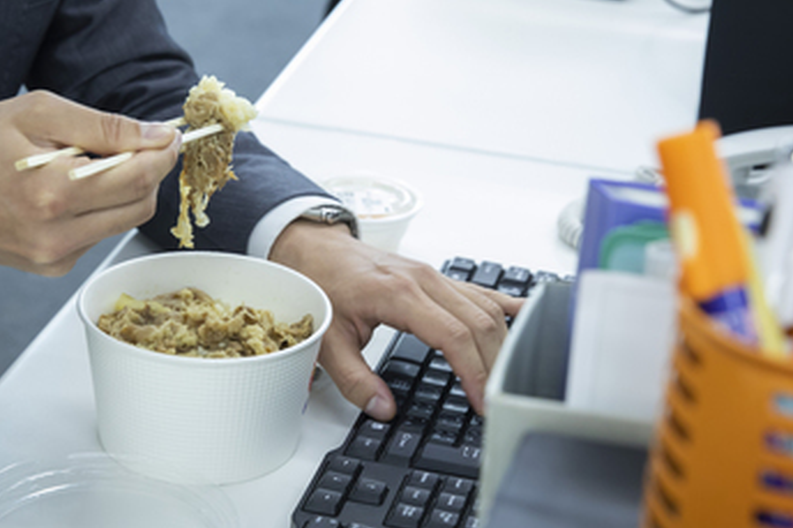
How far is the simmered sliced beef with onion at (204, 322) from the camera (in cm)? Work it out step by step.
Edges: (101, 314), (307, 337)
Actual size parallel to the image plane ≈ 14.1 cm
Size in pixels = √((307 - 101)² + (337 - 314)²) = 207 px
Focal length ≈ 1310 px
Distance = focal length × actual size / size in pixels = 1310 × 14.1 / 207 = 89.2 cm
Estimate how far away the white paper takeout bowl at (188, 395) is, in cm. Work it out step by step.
Edges: (77, 309), (331, 309)
Actual size parallel to the image plane ≈ 16.2 cm
Size in pixels = 331 - 77 = 254 px
Distance = focal length × actual size / size in pixels = 1310 × 16.2 / 254 = 83.6 cm
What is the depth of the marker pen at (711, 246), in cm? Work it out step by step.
Edges: (707, 121), (742, 340)
Actual size parallel to the image plane ≈ 6.8 cm
Size in pixels = √((742 - 707)² + (340 - 121)²) = 222 px
Distance = focal length × actual size / size in pixels = 1310 × 6.8 / 222 = 40.1 cm
